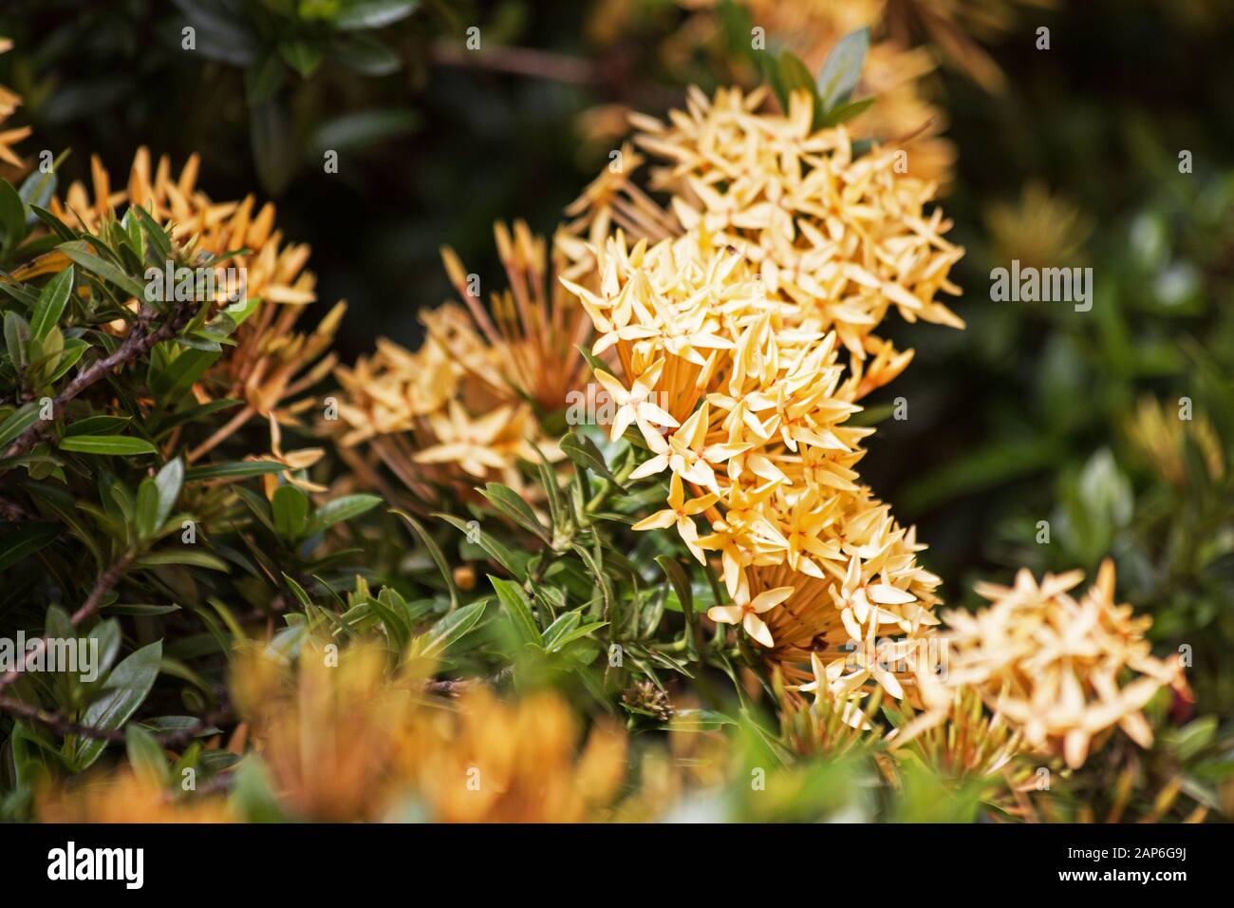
Which spans more at its longest, the green leaf seen at [120, 698] or the out-of-focus flower cluster seen at [419, 747]?
=> The out-of-focus flower cluster.
From the camera, how far is the green leaf seen at [120, 698], in inches? Roughly is fine.
=> About 16 inches.
how wide would u say the dense flower bunch seen at [773, 366] is
(in inches) Roughly is fine.
=> About 4 inches.
how far between the dense flower bunch seen at [773, 366] and the out-of-focus flower cluster seen at [419, 747]
(in inches) Roughly is fine.
=> About 5 inches.
Roughly how long would you say the dense flower bunch seen at [773, 366] is, in inches? Roughly is fine.
=> About 7 inches.
Which object lies further away from the lens, the dense flower bunch seen at [773, 366] or the bright yellow bloom seen at [266, 282]?
=> The bright yellow bloom.
What size is the bright yellow bloom seen at [266, 282] along its longest edge, in inches? Roughly is fine.
=> About 4 inches.
